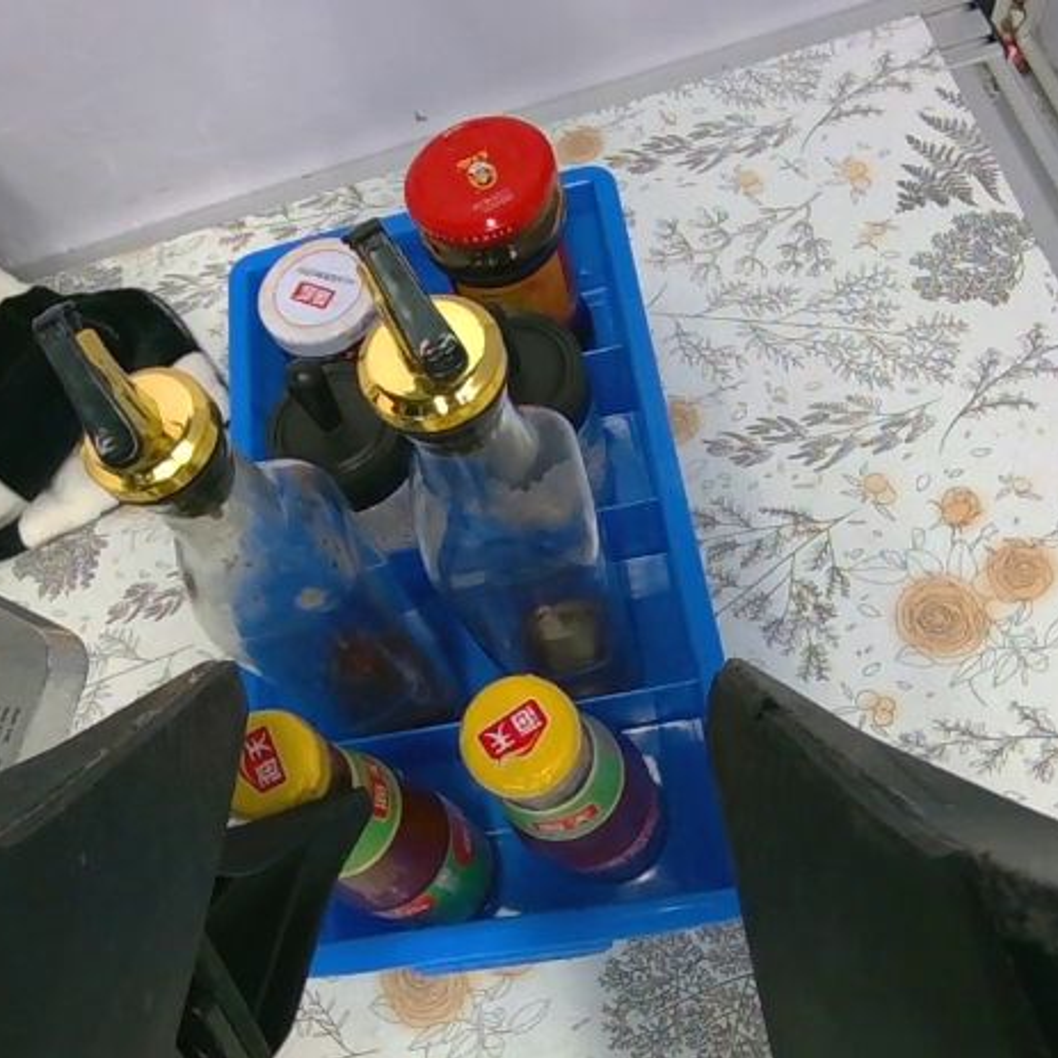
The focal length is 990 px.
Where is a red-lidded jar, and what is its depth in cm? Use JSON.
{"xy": [483, 177], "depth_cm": 41.4}
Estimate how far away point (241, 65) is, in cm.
57.5
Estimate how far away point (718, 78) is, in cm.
59.2
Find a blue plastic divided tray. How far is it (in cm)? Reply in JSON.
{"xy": [563, 915], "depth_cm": 35.2}
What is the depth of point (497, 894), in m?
0.417
